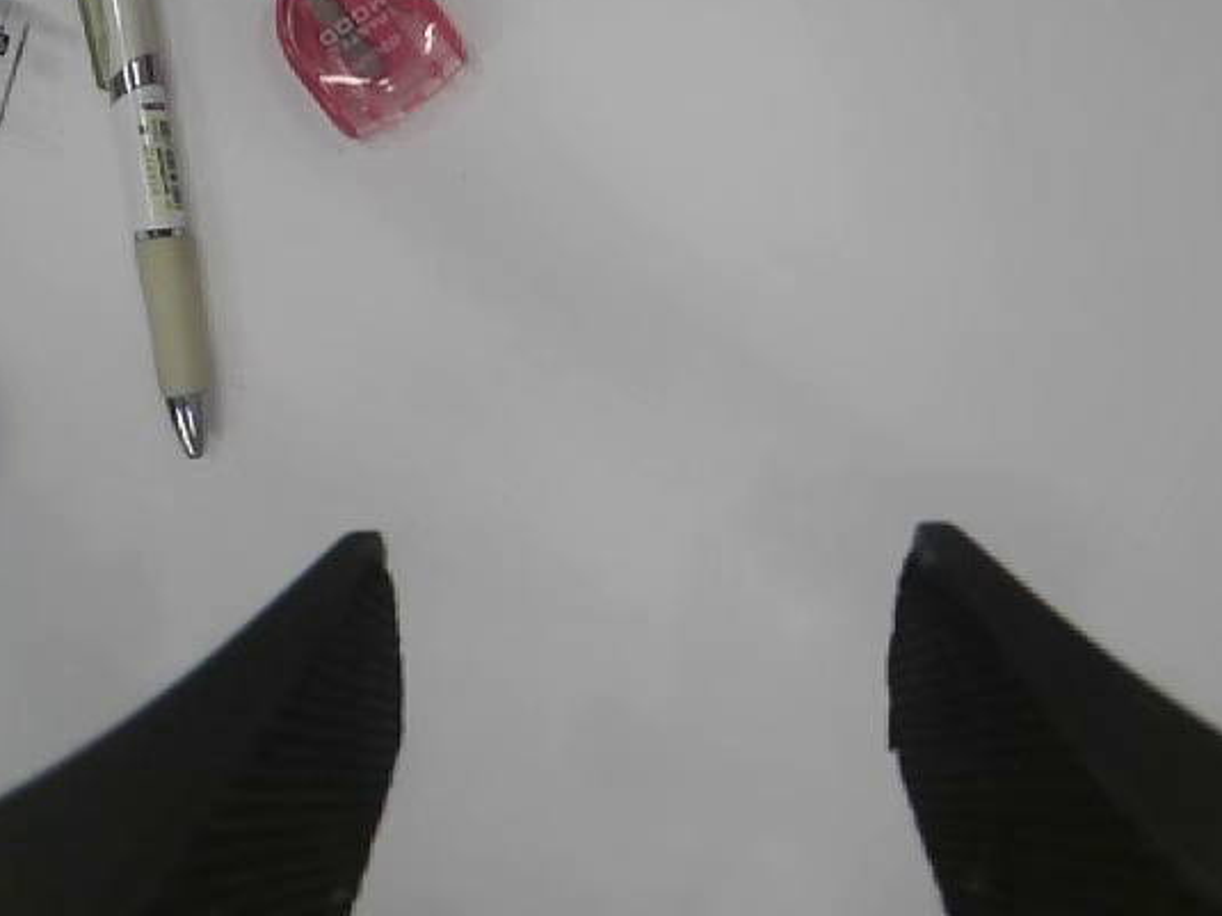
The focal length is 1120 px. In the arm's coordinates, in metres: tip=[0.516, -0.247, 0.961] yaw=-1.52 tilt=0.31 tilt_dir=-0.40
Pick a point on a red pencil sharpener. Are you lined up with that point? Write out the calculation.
Red pencil sharpener: at (371, 46)
Going straight down, the gripper lands at: (537, 326)
Gap right in the picture ~ -0.039 m
Gap up in the picture ~ 0.069 m
Picture right, in the arm's axes = (cos(yaw), sin(yaw)) = (cos(-1.52), sin(-1.52)) = (0.051, -0.999)
Picture up, in the arm's axes = (-sin(yaw), cos(yaw)) = (0.999, 0.051)
Move = gap right * picture right + gap up * picture up = -0.039 * (0.051, -0.999) + 0.069 * (0.999, 0.051) = (0.067, 0.042) m
Target = tip + move = (0.516, -0.247) + (0.067, 0.042) = (0.583, -0.205) m
Length of the move = sqrt(0.067**2 + 0.042**2) = 0.079 m
Lined up (within 0.02 m)? 0.079 >= 0.02, so no
